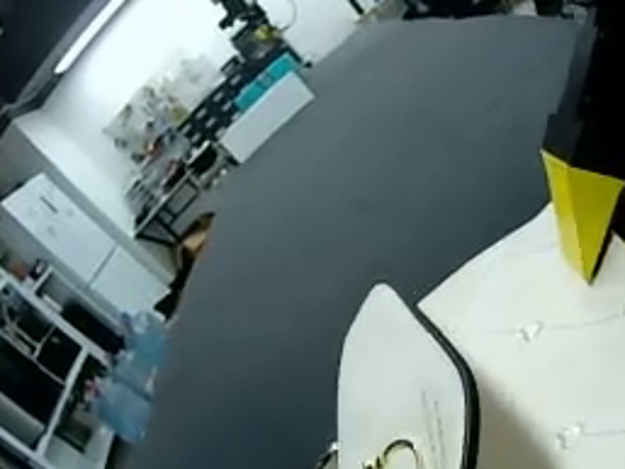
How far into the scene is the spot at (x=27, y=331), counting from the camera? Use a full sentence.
The depth of the spot at (x=27, y=331) is 4.030 metres.
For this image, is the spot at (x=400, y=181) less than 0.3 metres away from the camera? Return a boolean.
False
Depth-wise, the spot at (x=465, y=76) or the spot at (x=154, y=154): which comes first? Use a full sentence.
Measured from the camera, the closer of the spot at (x=465, y=76) and the spot at (x=154, y=154) is the spot at (x=465, y=76).
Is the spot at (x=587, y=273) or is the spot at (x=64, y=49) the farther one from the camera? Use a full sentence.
Seen from the camera, of the spot at (x=587, y=273) and the spot at (x=64, y=49) the further one is the spot at (x=64, y=49).
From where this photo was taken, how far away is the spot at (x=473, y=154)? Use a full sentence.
From where the picture was taken, the spot at (x=473, y=154) is about 0.414 metres away.
